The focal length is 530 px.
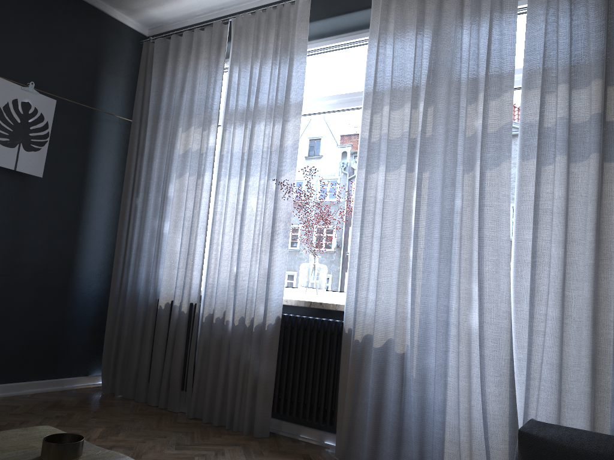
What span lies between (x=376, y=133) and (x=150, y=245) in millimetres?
1933

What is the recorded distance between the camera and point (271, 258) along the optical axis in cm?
327

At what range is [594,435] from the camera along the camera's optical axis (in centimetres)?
135

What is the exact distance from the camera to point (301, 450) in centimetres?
301

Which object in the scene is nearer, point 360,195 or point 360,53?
point 360,195

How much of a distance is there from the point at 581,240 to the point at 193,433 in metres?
2.35

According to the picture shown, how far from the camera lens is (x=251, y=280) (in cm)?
333

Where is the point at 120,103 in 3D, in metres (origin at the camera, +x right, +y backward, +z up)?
(-1.53, -4.37, 1.11)

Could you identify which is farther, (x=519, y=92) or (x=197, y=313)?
(x=197, y=313)

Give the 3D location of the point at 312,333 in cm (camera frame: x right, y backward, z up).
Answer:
(3, -316, -57)

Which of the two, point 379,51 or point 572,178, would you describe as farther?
point 379,51

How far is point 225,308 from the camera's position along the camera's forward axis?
3.48 metres

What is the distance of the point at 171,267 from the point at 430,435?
2116 millimetres

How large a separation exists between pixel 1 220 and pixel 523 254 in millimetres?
3278

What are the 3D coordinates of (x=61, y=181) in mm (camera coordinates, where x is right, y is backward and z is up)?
(-1824, -3950, 422)

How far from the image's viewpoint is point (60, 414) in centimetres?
329

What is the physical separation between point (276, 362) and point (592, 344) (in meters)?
1.72

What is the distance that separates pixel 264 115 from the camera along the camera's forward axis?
11.6 feet

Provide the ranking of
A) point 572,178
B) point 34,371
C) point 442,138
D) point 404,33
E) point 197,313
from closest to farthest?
point 572,178, point 442,138, point 404,33, point 197,313, point 34,371

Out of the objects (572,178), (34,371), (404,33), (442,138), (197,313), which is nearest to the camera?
(572,178)

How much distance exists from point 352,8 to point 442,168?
4.51 feet

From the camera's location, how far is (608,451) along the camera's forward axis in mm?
1273

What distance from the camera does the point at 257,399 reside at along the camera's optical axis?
10.5 feet
